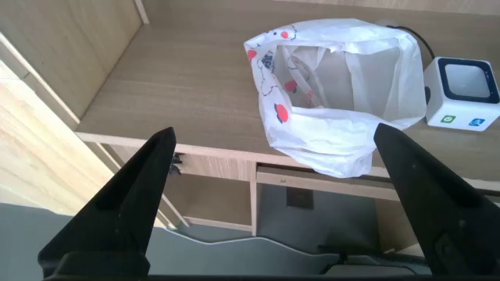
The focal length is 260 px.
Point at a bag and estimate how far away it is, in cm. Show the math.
Location: (336, 101)
Opposite edges: (260, 115), (423, 77)
Size in pixels = sqrt((423 - 260)^2 + (115 - 77)^2) = 167 px
Physical size ≈ 27.9 cm
Distance = focal length * physical size / size in pixels = 260 * 27.9 / 167 = 43.4 cm
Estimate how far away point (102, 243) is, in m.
0.072
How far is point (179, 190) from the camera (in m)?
0.932
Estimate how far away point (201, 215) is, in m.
0.954
